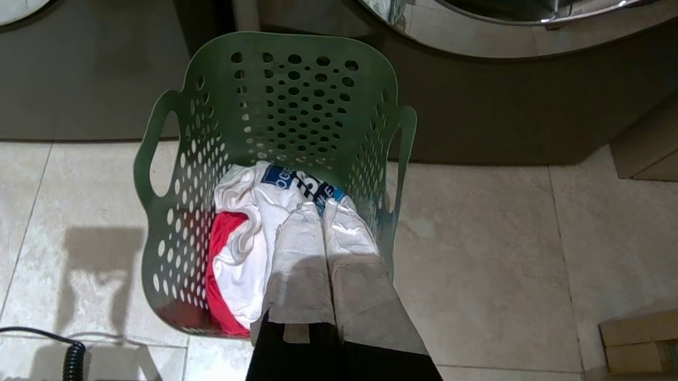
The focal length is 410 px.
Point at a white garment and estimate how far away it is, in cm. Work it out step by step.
Pixel: (261, 190)
Edges: (215, 276), (303, 173)
Size in pixels = √((303 − 215)² + (276 − 173)²) = 135 px
Physical size ≈ 22.4 cm
Depth = focal length × physical size ÷ size in pixels = 410 × 22.4 ÷ 135 = 68.0 cm
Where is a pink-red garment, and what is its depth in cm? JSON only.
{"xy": [227, 222], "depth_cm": 67.0}
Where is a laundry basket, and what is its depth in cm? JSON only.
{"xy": [284, 102], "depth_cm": 65.8}
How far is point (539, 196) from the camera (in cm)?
80.3
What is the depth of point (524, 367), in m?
0.706
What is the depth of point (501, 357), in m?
0.711
